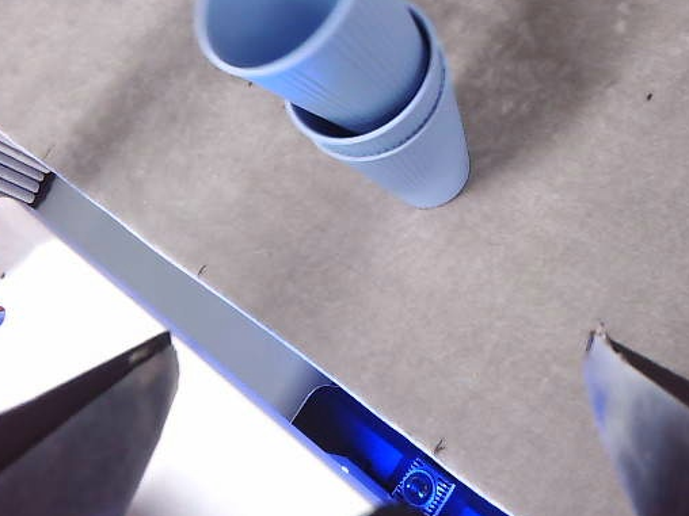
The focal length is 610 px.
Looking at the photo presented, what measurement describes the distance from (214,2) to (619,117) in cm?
25.3

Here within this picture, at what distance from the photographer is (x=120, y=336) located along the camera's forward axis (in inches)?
19.09

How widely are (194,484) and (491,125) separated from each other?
1.008ft

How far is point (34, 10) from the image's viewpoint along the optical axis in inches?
25.44

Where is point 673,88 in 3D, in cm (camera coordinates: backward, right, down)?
(-35.8, 20.0, -10.3)

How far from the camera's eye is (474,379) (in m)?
0.36

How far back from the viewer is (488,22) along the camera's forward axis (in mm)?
423

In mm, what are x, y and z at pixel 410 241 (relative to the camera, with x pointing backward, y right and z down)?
(-403, 44, -11)

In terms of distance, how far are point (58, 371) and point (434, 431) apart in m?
0.30

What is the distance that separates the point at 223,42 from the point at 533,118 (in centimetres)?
22.4

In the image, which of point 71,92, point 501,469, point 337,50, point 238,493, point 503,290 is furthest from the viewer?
point 71,92

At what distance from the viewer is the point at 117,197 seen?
1.716 ft

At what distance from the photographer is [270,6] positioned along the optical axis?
26.8 centimetres

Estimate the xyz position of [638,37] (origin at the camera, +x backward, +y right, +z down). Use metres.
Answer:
(-0.375, 0.187, -0.141)

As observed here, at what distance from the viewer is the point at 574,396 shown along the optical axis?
0.34 metres

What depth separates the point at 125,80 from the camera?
22.05 inches

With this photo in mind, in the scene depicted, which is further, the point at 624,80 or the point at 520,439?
the point at 624,80

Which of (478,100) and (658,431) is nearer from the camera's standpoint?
(658,431)

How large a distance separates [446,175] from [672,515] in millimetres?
275

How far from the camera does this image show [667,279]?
1.087ft

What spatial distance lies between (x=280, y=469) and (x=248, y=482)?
0.91 inches

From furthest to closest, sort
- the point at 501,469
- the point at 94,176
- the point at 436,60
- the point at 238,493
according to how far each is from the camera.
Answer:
the point at 94,176, the point at 238,493, the point at 501,469, the point at 436,60
